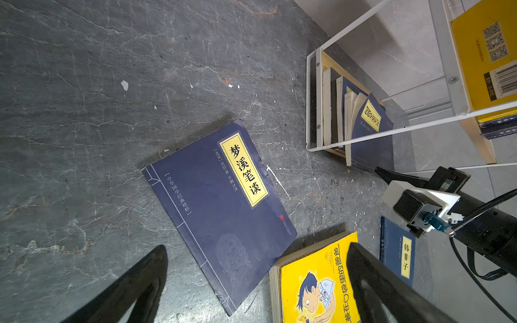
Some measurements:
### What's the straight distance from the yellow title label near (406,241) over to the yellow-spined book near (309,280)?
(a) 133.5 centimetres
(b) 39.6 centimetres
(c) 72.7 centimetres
b

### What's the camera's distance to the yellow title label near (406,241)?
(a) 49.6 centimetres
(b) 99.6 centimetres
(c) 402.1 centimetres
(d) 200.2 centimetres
a

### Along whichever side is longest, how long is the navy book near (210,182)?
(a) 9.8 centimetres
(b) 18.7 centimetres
b

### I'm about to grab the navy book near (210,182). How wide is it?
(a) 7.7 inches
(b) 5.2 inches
b

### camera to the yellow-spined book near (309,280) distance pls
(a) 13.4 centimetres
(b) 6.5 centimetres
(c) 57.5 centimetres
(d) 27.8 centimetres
d

